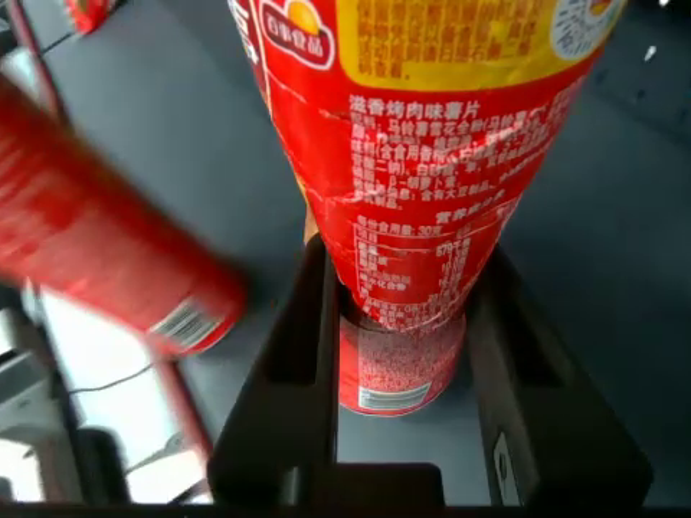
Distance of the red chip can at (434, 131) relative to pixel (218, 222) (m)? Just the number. 0.274
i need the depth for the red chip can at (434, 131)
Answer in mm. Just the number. 59
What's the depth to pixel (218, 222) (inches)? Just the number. 12.4
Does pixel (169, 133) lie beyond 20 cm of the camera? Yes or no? yes
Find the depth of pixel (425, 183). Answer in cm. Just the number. 6.7
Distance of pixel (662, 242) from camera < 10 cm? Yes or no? no
